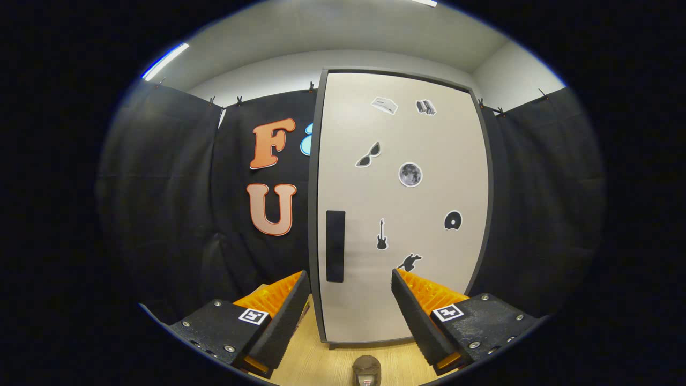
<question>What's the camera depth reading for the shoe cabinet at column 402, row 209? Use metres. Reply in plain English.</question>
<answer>From the lens, the shoe cabinet at column 402, row 209 is about 0.295 metres away.</answer>
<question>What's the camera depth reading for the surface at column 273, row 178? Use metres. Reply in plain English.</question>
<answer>From the lens, the surface at column 273, row 178 is about 0.900 metres away.</answer>
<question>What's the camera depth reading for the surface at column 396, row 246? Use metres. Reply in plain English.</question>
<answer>From the lens, the surface at column 396, row 246 is about 0.297 metres away.</answer>
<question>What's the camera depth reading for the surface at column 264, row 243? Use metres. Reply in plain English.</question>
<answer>From the lens, the surface at column 264, row 243 is about 0.892 metres away.</answer>
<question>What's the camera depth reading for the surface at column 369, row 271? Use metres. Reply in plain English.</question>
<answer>From the lens, the surface at column 369, row 271 is about 0.299 metres away.</answer>
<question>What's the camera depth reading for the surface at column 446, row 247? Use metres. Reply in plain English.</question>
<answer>From the lens, the surface at column 446, row 247 is about 0.297 metres away.</answer>
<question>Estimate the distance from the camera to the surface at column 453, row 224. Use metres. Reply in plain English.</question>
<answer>The depth at the surface at column 453, row 224 is 0.295 metres.</answer>
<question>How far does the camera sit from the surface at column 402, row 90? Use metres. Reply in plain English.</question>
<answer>From the lens, the surface at column 402, row 90 is about 0.292 metres away.</answer>
